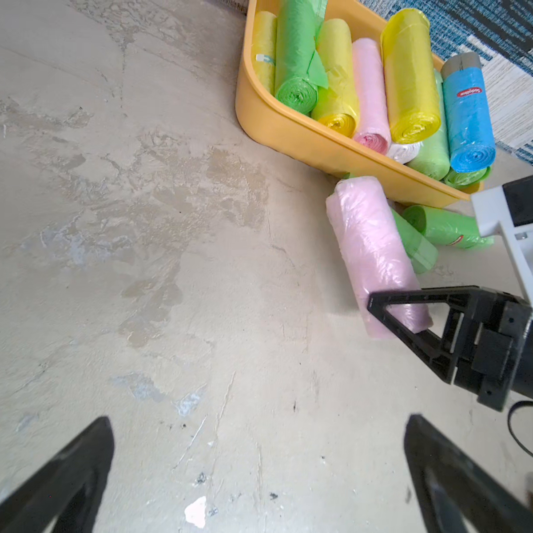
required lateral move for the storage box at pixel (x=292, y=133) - right
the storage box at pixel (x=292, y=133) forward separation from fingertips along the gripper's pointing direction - 26.4 centimetres
